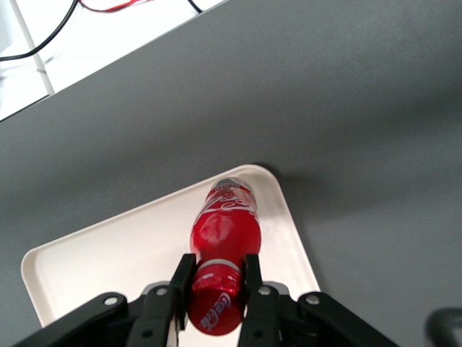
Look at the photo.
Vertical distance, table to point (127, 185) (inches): 0
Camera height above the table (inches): 12
